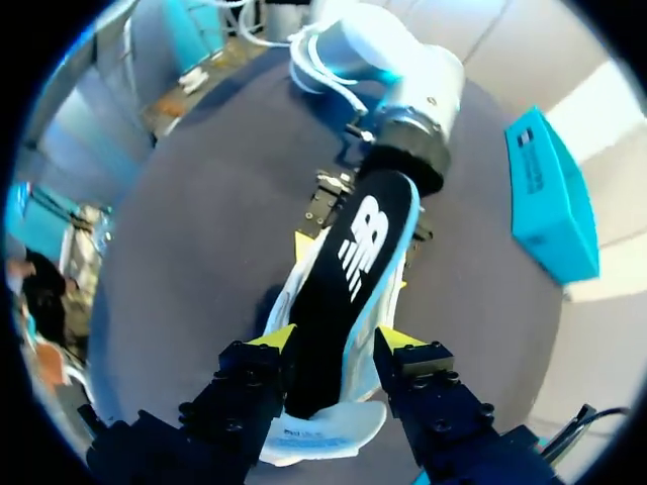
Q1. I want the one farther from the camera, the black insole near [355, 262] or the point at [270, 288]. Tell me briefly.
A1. The point at [270, 288] is the farther one.

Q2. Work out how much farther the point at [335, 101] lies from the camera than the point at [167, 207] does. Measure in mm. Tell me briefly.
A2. 76 mm farther.

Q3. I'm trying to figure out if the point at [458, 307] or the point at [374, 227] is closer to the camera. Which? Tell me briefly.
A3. The nearer one is the point at [374, 227].

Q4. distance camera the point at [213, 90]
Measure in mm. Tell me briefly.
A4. Looks like 268 mm.

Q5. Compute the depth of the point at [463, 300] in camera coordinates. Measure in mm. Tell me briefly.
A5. It's roughly 261 mm from the lens.

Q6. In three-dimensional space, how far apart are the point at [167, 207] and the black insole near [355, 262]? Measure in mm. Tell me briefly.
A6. Roughly 271 mm in a straight line.

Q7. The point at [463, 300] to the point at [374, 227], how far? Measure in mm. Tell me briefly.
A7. ~229 mm

